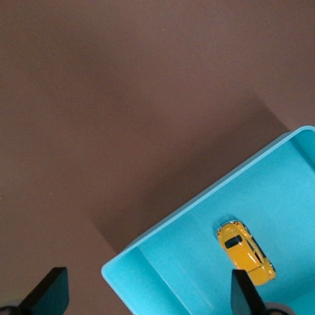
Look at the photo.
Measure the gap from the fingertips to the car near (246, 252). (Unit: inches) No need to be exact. about 10 in
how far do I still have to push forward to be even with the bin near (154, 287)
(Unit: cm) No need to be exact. about 26 cm
